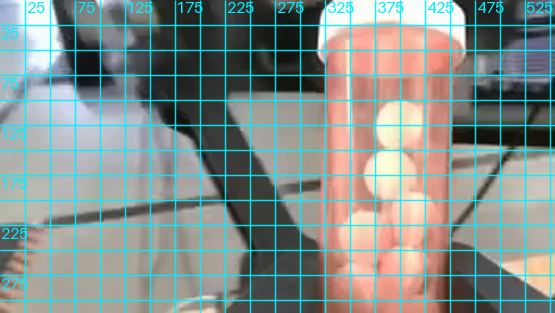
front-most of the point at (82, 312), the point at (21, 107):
The point at (82, 312)
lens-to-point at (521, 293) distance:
0.08 m
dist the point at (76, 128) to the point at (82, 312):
1.40 m
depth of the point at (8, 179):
2.78 m
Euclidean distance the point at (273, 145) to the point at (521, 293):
2.74 m
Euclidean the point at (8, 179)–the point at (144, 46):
2.81 m
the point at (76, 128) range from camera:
3.16 m
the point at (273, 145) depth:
2.82 m
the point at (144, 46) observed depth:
0.21 m
